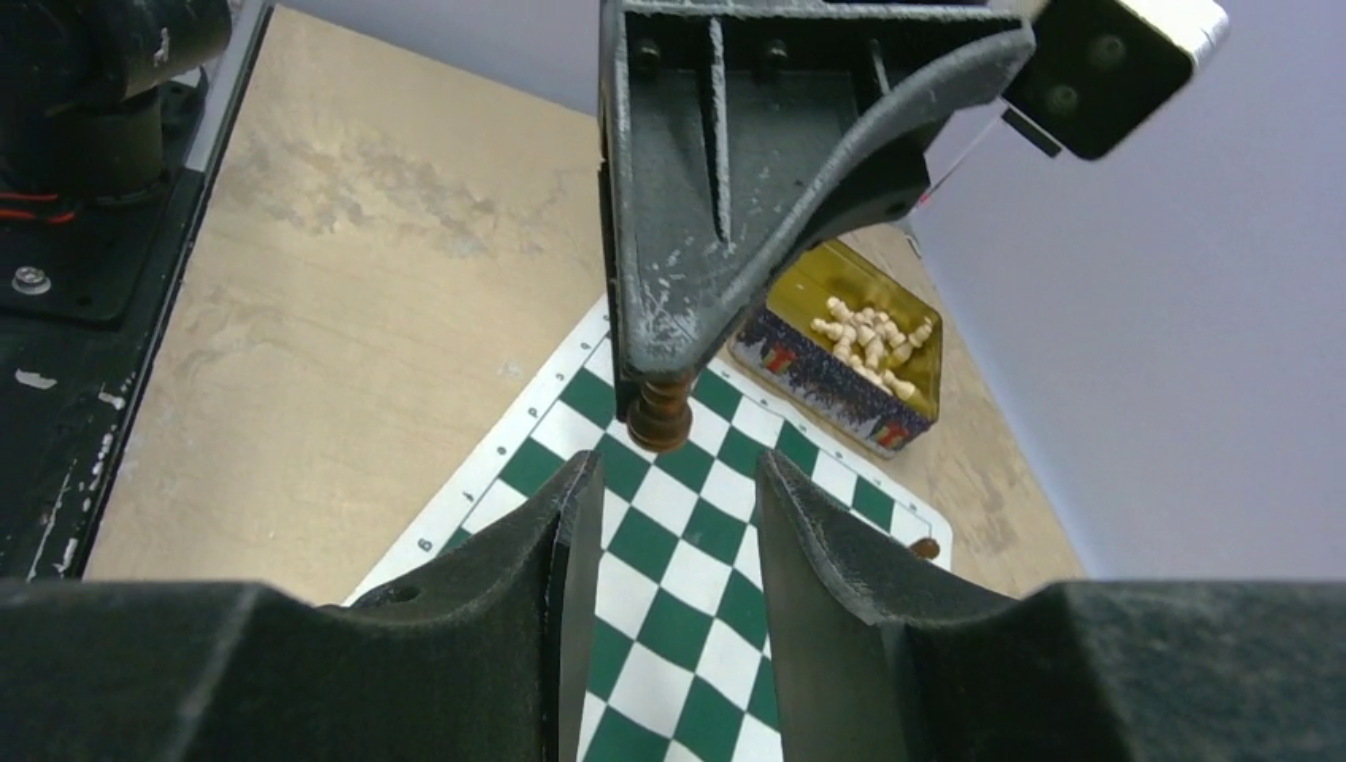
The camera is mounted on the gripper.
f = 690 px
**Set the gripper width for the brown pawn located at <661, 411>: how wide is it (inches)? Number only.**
0.6

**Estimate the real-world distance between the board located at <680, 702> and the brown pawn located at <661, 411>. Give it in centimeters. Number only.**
25.3

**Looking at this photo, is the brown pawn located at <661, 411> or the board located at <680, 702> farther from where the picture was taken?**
board

